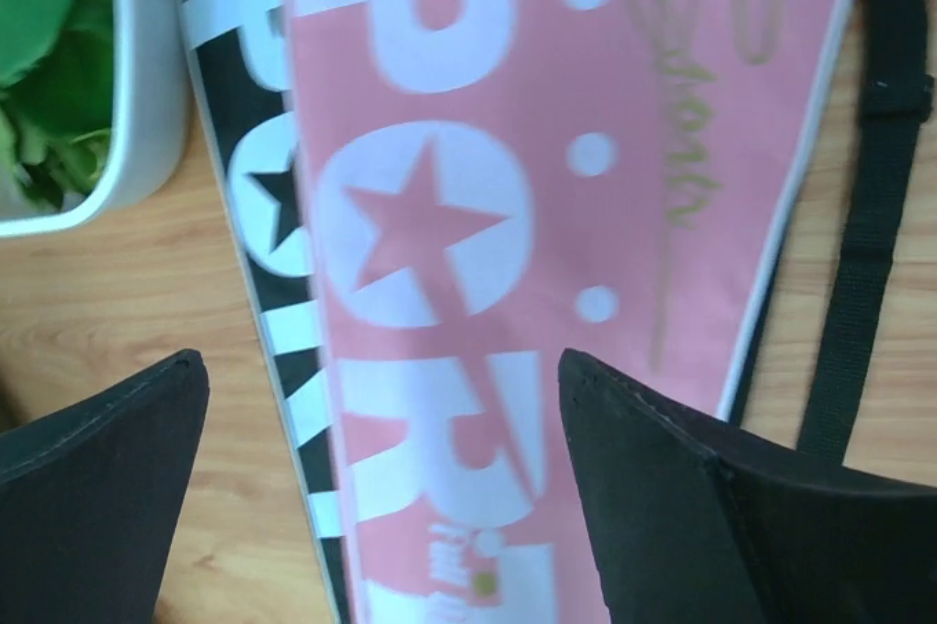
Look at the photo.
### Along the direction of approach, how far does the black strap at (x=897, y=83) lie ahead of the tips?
14.4 centimeters

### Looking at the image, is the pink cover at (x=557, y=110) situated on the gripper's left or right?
Right

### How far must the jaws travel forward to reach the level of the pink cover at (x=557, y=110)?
13.3 centimeters

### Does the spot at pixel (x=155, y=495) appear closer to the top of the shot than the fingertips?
No

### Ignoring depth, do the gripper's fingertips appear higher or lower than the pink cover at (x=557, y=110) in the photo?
Lower

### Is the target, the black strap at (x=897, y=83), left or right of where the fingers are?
Right

